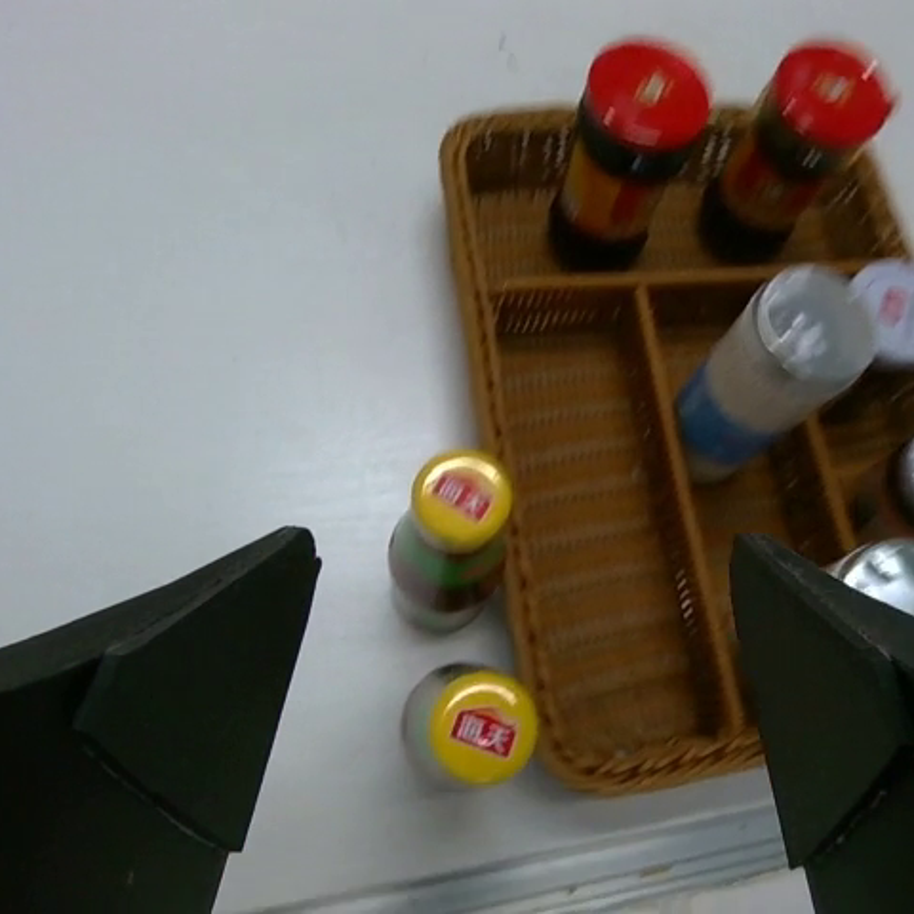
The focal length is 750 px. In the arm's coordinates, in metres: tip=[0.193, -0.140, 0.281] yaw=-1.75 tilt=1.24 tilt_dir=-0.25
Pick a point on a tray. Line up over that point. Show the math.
Tray: at (617, 589)
Where the gripper would land: (434, 663)
Gap right in the picture ≈ 0.102 m
Gap up in the picture ≈ 0.044 m
Picture right, in the arm's axes = (cos(yaw), sin(yaw)) = (cos(-1.75), sin(-1.75)) = (-0.178, -0.984)
Picture up, in the arm's axes = (-sin(yaw), cos(yaw)) = (0.984, -0.178)
Move = gap right · picture right + gap up · picture up = 0.102 · (-0.178, -0.984) + 0.044 · (0.984, -0.178) = (0.025, -0.108) m
Target = tip + move = (0.193, -0.140) + (0.025, -0.108) = (0.218, -0.248) m
Length of the move = √(0.025² + (-0.108)²) = 0.111 m
Lined up already (within 0.02 m)? 0.111 ≥ 0.02, so no
